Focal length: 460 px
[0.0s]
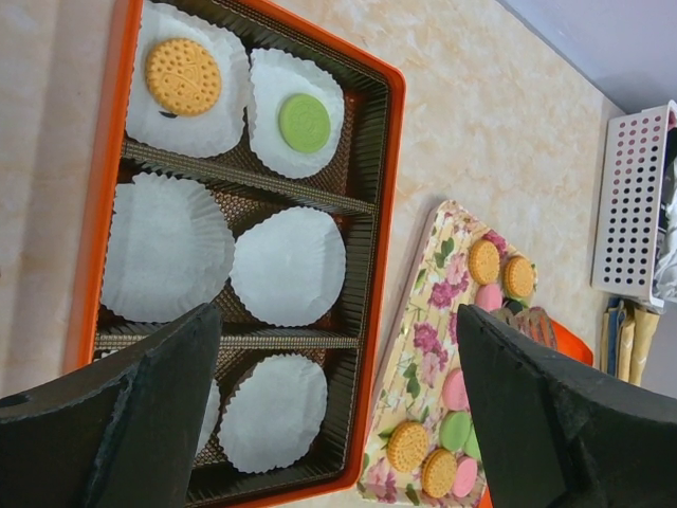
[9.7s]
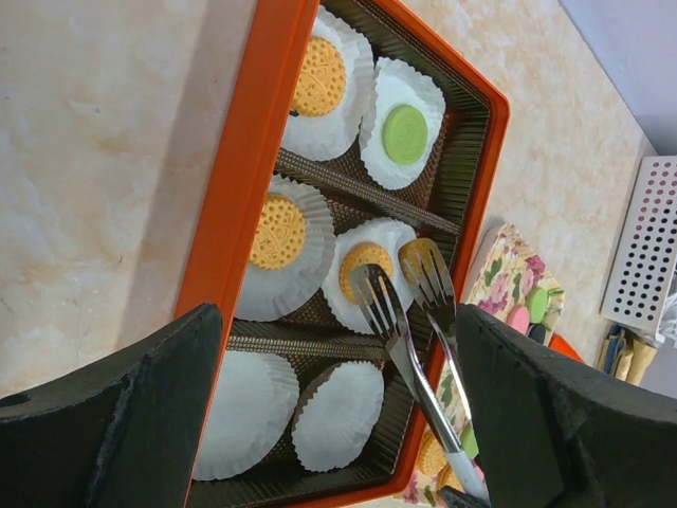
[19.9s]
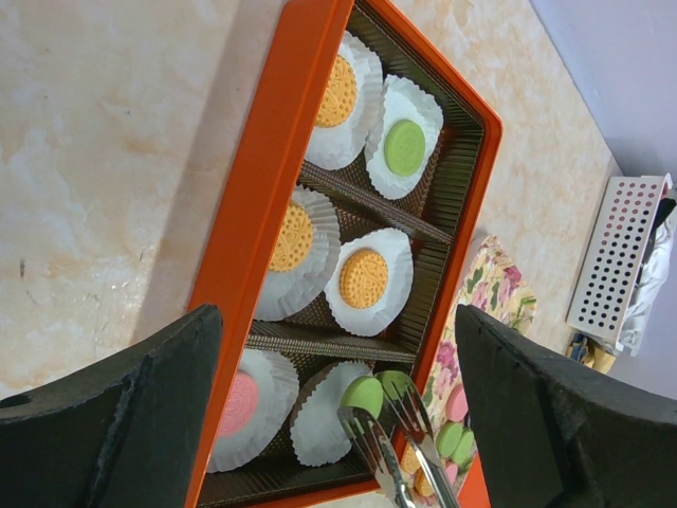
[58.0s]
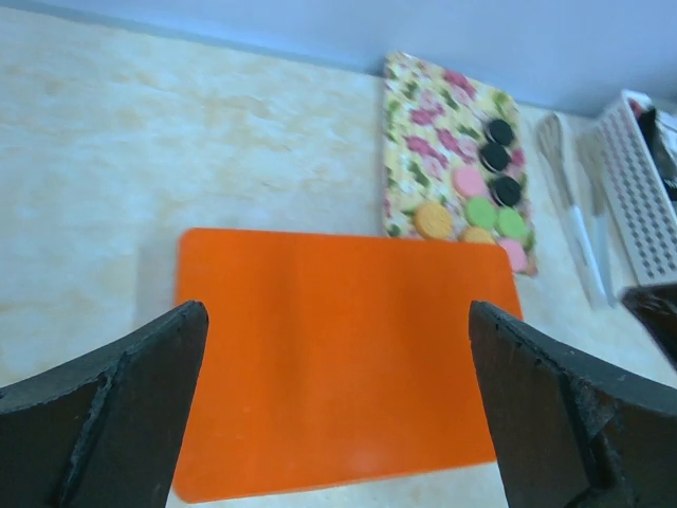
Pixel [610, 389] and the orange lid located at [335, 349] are 294 mm apart.
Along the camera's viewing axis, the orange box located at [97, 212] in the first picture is 232 mm out.
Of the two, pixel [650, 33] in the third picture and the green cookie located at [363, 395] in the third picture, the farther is pixel [650, 33] in the third picture.
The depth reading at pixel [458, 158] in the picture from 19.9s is 404 mm.
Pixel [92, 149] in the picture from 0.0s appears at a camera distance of 276 mm.
